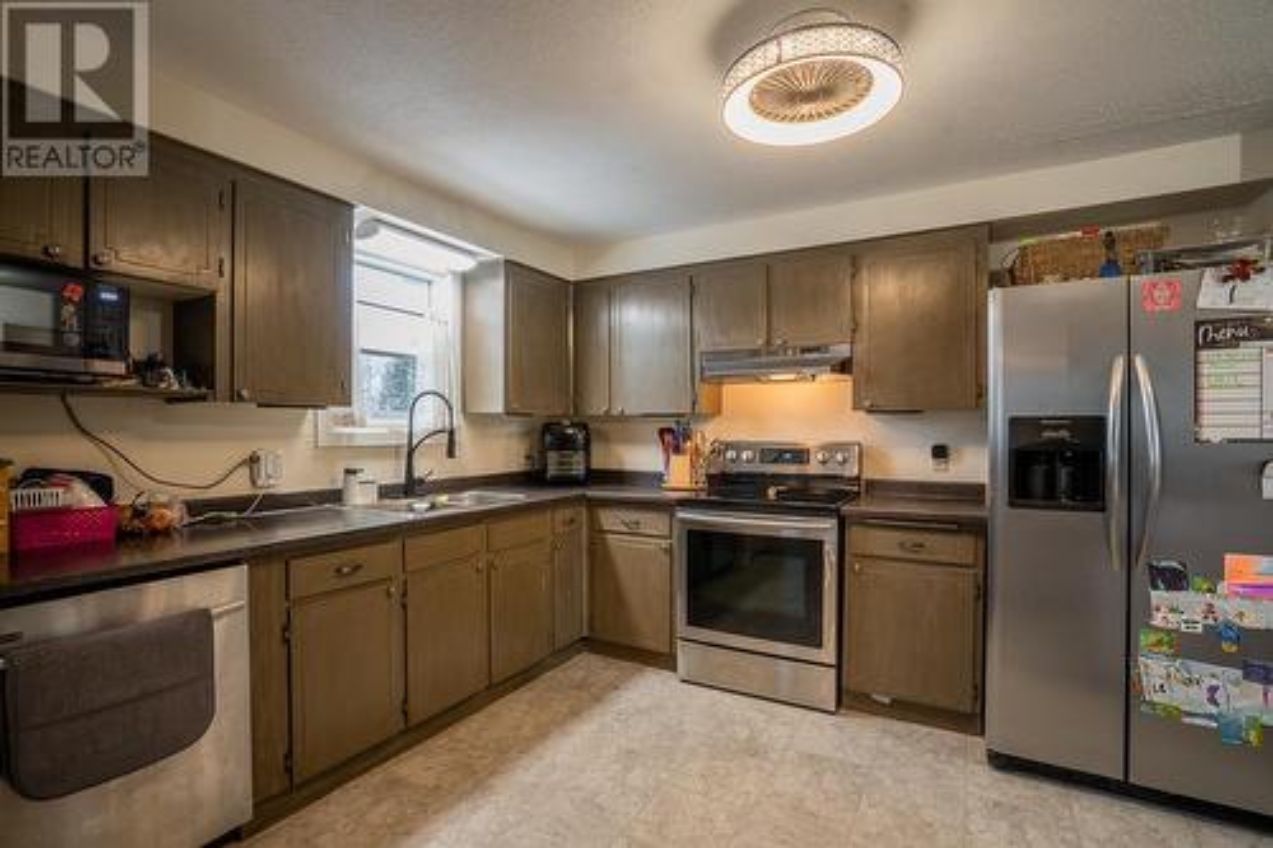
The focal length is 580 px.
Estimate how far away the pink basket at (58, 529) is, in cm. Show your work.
Opposite edges: (11, 531), (118, 524)
Real size ~ 31.3 cm
Apparent size = sqrt((118 - 11)**2 + (531 - 524)**2) = 107 px
Depth = focal length * real size / apparent size = 580 * 31.3 / 107 = 169.7 cm
